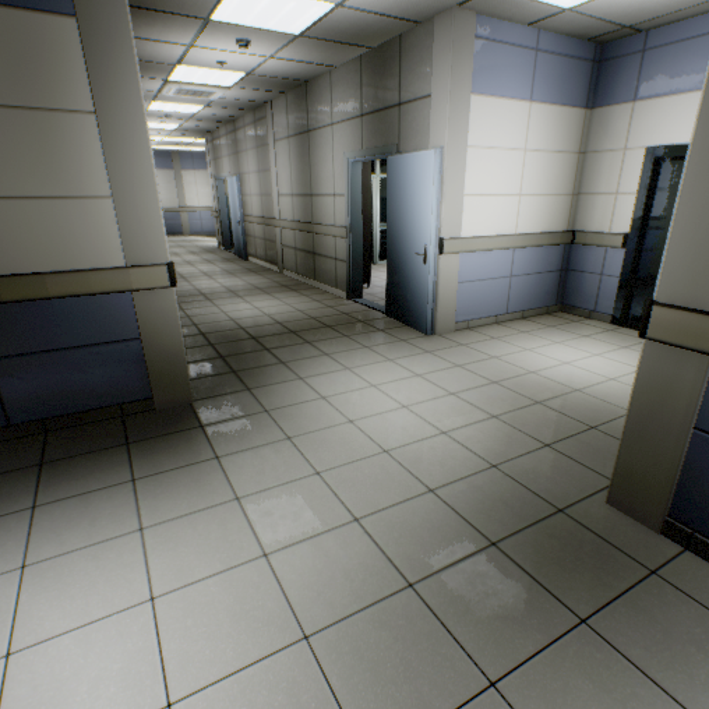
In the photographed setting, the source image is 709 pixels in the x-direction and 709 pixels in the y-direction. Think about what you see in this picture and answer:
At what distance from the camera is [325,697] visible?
1.50 m

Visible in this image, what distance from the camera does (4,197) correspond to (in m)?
2.88

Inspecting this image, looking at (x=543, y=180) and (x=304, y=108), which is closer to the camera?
(x=543, y=180)

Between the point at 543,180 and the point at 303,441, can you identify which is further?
the point at 543,180

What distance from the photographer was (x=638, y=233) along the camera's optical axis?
539cm

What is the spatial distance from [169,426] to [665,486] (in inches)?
125

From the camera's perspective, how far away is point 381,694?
150 centimetres

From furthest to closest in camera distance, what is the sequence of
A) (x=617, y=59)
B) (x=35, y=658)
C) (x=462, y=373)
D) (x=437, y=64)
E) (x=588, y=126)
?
(x=588, y=126) → (x=617, y=59) → (x=437, y=64) → (x=462, y=373) → (x=35, y=658)

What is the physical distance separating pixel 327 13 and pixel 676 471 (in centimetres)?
507

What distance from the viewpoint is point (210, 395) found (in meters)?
3.90

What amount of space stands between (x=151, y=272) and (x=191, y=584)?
2.24 metres

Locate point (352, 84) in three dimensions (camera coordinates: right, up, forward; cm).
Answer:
(-2, 368, 629)

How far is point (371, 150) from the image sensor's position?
6075 millimetres

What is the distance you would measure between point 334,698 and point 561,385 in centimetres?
328

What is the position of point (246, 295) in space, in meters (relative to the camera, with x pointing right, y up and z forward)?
(-1.87, 1.01, 7.88)

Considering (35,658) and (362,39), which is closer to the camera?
(35,658)

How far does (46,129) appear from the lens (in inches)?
114

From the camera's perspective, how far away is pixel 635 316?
5.69m

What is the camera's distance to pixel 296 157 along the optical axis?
27.4 feet

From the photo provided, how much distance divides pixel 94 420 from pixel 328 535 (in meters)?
2.26

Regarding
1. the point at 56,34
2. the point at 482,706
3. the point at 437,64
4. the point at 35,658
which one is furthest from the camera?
the point at 437,64

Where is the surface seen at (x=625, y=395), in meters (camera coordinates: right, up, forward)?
(2.34, -0.36, 3.76)

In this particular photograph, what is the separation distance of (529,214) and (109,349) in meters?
5.00
